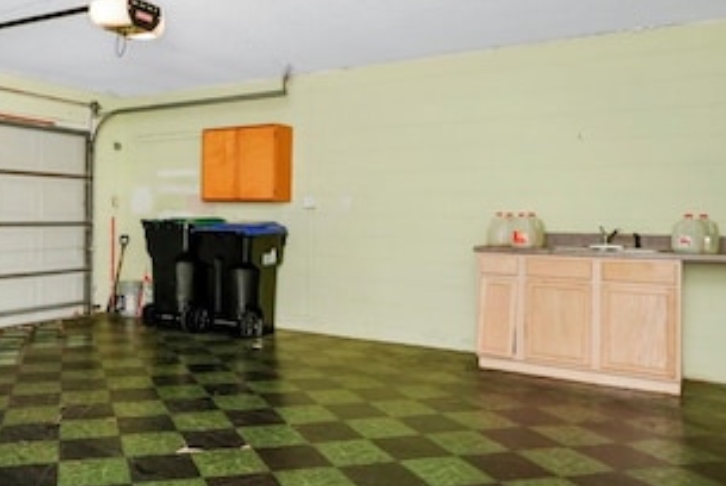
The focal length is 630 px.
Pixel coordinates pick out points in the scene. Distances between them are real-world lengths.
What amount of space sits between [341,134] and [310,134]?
40 cm

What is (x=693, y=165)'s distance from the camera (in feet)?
20.1

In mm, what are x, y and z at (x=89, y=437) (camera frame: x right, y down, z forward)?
(-1683, 1188, 3684)

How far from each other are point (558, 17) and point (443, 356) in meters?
3.25

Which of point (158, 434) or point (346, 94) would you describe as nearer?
point (158, 434)

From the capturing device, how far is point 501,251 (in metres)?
6.13

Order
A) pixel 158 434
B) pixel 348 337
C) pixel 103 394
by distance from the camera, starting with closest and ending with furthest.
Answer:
1. pixel 158 434
2. pixel 103 394
3. pixel 348 337

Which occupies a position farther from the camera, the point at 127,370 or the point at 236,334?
the point at 236,334

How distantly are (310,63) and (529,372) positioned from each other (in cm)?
375

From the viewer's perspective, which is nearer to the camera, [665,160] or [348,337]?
[665,160]

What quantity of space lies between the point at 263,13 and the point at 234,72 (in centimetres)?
223

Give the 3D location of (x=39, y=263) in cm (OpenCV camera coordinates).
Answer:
(-406, 27, 727)

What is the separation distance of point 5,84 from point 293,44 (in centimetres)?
357

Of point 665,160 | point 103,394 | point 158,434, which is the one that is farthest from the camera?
point 665,160

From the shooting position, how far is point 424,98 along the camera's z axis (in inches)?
273

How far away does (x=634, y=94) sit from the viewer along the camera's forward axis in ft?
20.5

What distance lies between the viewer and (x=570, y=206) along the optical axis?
21.3ft

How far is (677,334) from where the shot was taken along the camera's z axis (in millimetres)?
5660

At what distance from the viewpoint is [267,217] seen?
7762 millimetres

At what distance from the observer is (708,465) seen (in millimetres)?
4190

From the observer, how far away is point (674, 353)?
5.66 meters

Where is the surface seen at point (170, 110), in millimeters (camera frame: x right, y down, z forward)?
(-2619, -1792, 8080)

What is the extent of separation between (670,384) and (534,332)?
3.26 ft
